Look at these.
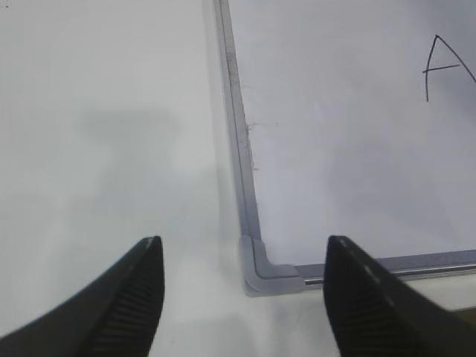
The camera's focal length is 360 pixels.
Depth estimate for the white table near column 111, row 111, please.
The camera is 37.2 cm from the white table near column 111, row 111.
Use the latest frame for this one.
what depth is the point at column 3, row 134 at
35.7 cm or so.
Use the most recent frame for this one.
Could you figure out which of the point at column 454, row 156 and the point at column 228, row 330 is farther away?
Probably the point at column 454, row 156.
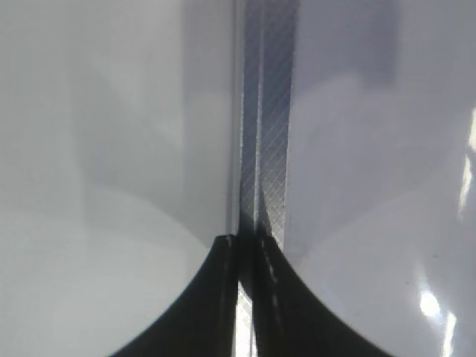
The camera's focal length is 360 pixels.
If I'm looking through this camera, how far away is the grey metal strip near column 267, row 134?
10.5 cm, roughly.
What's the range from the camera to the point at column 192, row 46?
Looks like 10.7 cm.
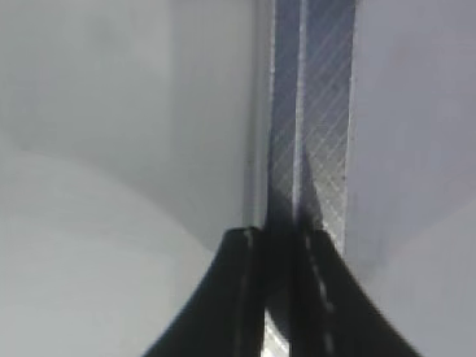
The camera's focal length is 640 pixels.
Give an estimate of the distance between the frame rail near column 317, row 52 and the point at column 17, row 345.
My estimate is 7.8 cm.
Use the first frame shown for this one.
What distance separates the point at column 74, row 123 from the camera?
36.5 cm or so.
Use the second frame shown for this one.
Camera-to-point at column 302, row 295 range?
Estimated at 8.2 cm.
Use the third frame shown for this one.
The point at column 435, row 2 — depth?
About 11.2 cm.
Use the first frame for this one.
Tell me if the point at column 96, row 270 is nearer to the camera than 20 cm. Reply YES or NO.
NO
